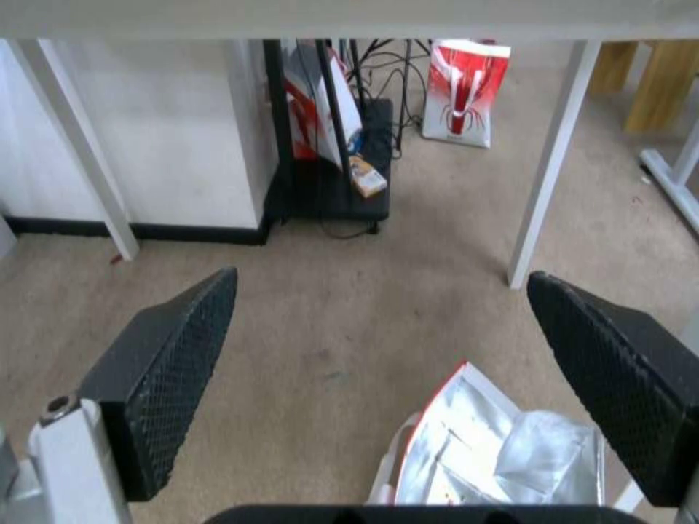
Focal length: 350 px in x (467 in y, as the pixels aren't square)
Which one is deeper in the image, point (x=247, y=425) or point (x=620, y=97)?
point (x=620, y=97)
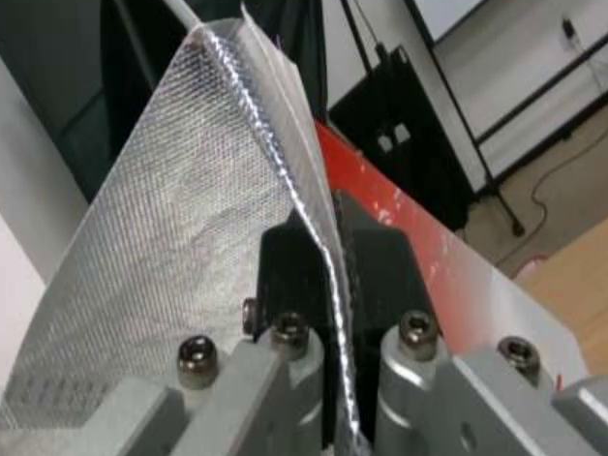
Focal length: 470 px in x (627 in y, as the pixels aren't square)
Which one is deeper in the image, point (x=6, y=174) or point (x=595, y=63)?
point (x=595, y=63)
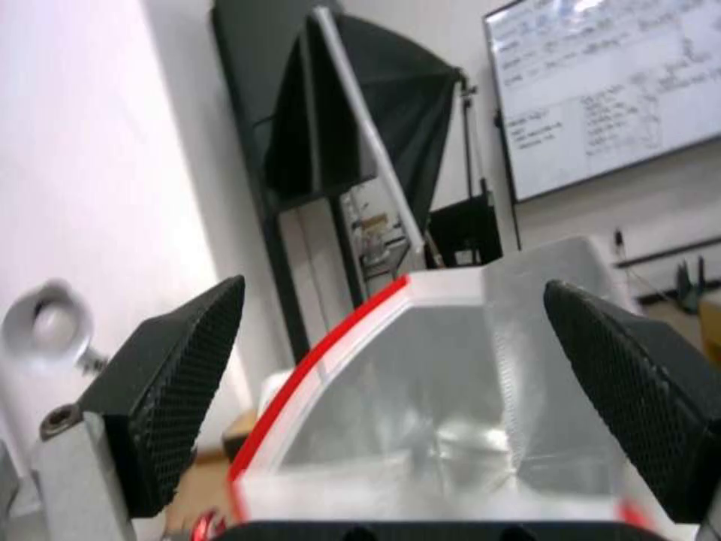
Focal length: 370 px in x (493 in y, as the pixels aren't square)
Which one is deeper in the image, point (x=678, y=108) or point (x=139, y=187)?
point (x=678, y=108)
